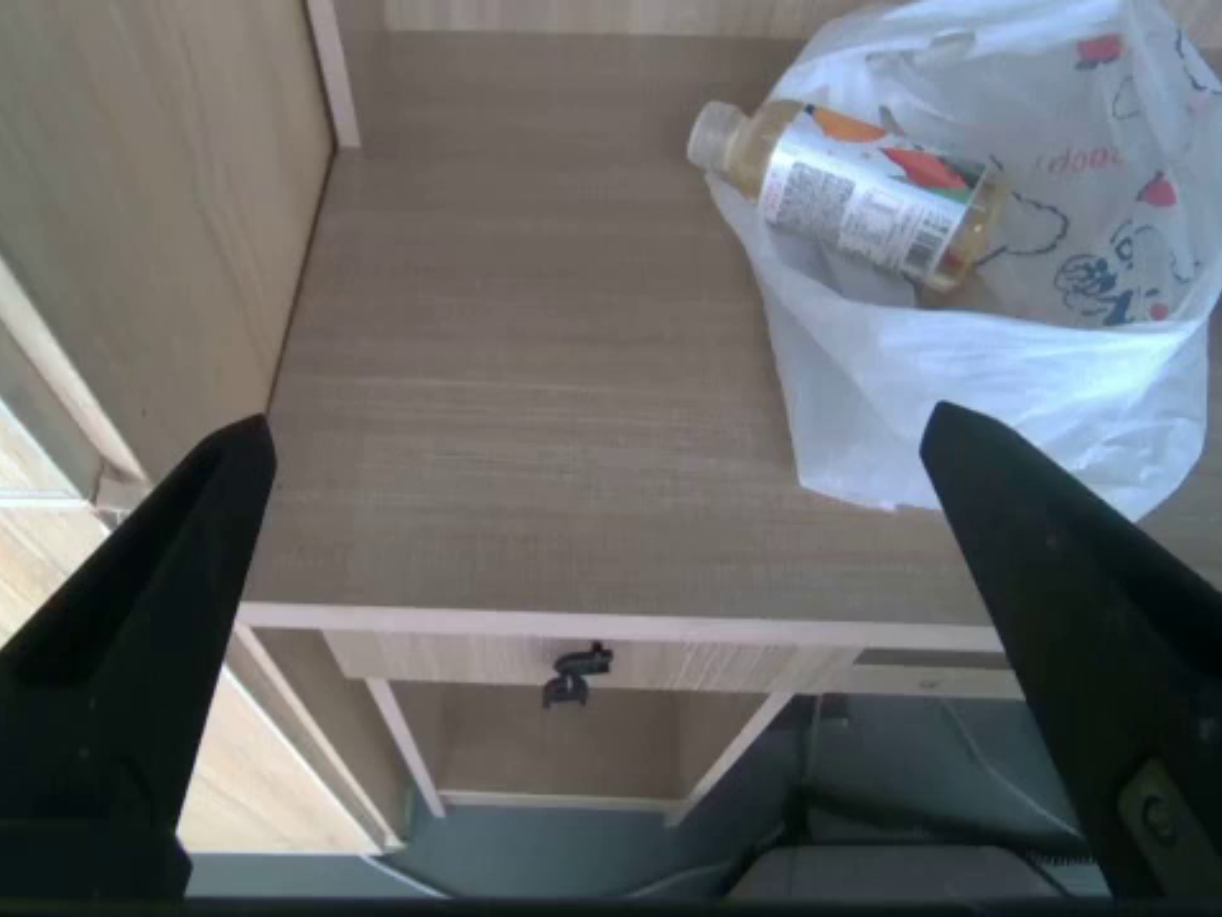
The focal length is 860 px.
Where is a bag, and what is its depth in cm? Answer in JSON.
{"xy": [1067, 90], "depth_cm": 46.4}
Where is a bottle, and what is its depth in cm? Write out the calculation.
Position in the image: (899, 202)
Edges: (698, 118), (989, 239)
Size in the image = sqrt((989 - 698)^2 + (239 - 118)^2) = 315 px
Actual size: about 17.1 cm
Distance = focal length * actual size / size in the image = 860 * 17.1 / 315 = 46.7 cm
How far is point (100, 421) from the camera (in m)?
0.272
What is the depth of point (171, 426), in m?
0.321
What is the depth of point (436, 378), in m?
0.442
